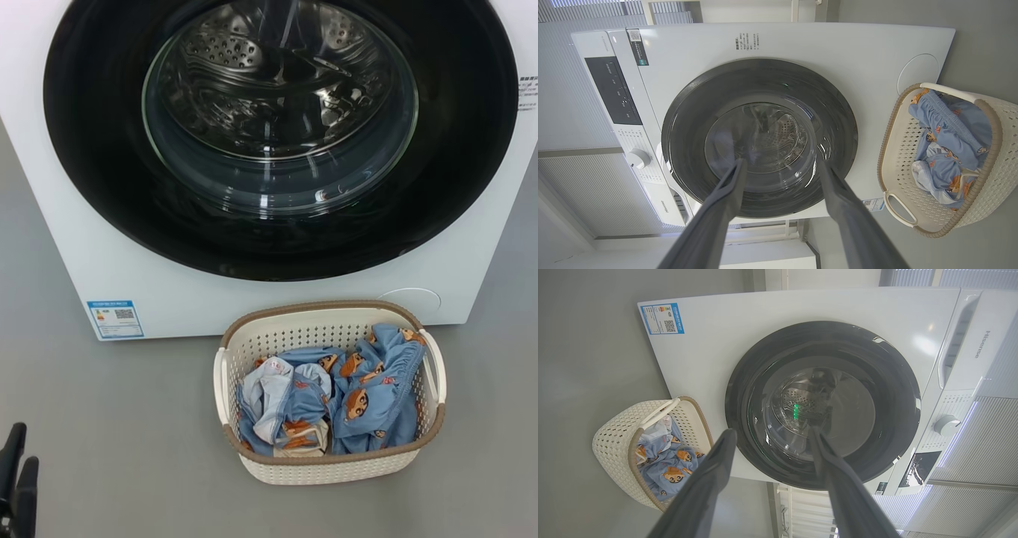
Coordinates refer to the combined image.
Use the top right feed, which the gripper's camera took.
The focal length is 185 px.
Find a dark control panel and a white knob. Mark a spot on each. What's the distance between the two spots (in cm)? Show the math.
Dark control panel: pixel (612, 91), depth ≈ 37.0 cm
White knob: pixel (638, 158), depth ≈ 44.6 cm
Difference in the image plane ≈ 14.9 cm
Depth difference = 44.6 - 37.0 = 7.6 cm
Distance = sqrt(difference in the image plane^2 + depth difference^2) = sqrt(14.9^2 + 7.6^2) = 16.7 cm
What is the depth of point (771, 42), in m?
0.35
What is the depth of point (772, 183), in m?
0.56
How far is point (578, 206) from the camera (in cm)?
149.0
